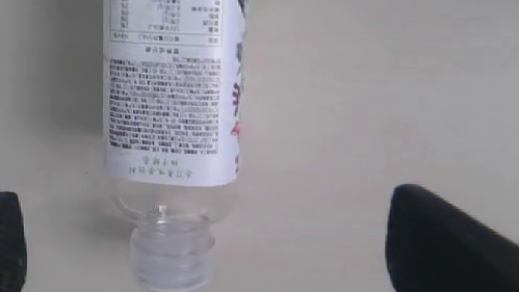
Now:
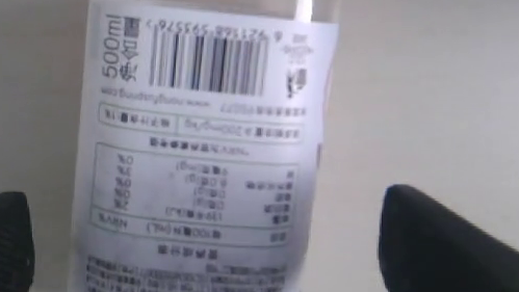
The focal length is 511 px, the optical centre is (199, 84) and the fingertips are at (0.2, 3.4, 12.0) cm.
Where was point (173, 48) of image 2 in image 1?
out of view
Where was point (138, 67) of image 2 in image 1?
out of view
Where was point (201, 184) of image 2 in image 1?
[166, 9]
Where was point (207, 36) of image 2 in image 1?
out of view
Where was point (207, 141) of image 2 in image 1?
out of view
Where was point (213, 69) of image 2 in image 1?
out of view
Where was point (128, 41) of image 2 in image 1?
out of view
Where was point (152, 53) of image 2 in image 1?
out of view
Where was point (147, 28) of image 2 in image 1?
out of view
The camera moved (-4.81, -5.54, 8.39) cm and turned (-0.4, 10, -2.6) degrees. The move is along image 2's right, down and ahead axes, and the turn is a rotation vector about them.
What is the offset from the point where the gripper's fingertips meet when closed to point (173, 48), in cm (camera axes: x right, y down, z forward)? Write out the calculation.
In image 1: out of view, so can't triangulate
Estimated depth ≈ 11.2 cm
Right of the camera = (x - centre x) · depth / focal length = (173 - 199) · 11.2 / 511 = -0.6 cm
Down from the camera = (y - centre y) · depth / focal length = (48 - 84) · 11.2 / 511 = -0.8 cm
Offset = (right, down, depth) - fingertips = (-0.6, -0.8, 11.2) - (0.2, 3.4, 12.0) = (-0.8, -4.2, -0.8) cm
Between the fingers? no
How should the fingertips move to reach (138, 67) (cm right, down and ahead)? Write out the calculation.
In image 1: out of view, so can't triangulate
Estimated depth ≈ 11.4 cm
Right of the camera = (x - centre x) · depth / focal length = (138 - 199) · 11.4 / 511 = -1.4 cm
Down from the camera = (y - centre y) · depth / focal length = (67 - 84) · 11.4 / 511 = -0.4 cm
Offset = (right, down, depth) - fingertips = (-1.4, -0.4, 11.4) - (0.2, 3.4, 12.0) = (-1.6, -3.8, -0.6) cm
Between the fingers? no
